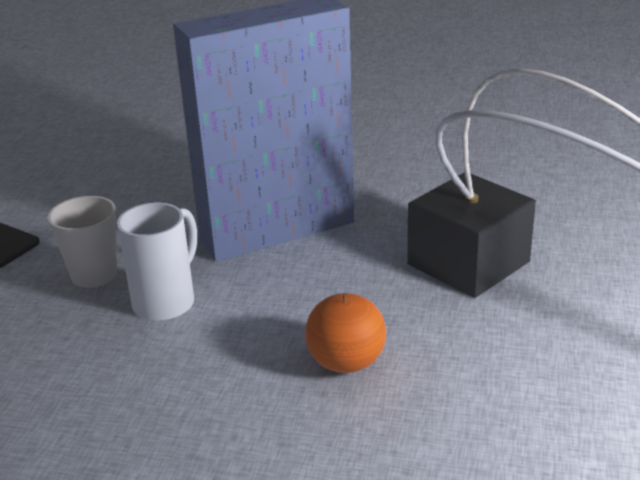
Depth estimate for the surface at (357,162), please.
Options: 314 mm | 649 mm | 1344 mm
1344 mm
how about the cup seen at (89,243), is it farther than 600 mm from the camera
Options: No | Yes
Yes
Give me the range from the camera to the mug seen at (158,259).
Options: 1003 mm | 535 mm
1003 mm
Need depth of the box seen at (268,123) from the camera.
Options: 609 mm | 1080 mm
1080 mm
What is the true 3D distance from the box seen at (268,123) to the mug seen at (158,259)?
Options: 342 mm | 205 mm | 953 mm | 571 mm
205 mm
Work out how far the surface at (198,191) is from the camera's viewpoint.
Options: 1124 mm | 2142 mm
1124 mm
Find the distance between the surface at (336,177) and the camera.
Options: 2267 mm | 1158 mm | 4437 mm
1158 mm
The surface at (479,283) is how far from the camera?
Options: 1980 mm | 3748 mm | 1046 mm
1046 mm
